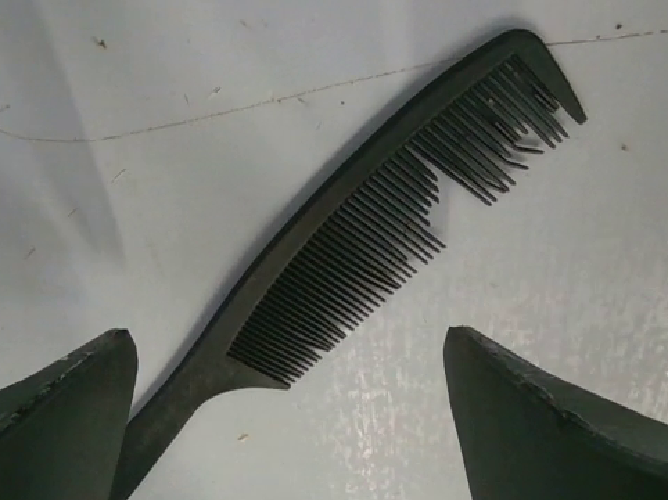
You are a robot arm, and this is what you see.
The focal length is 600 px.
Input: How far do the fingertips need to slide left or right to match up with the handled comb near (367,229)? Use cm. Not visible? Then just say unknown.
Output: 2 cm to the right
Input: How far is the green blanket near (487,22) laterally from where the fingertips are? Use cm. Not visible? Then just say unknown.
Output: unknown
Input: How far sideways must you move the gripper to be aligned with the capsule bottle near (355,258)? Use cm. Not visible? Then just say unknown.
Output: unknown
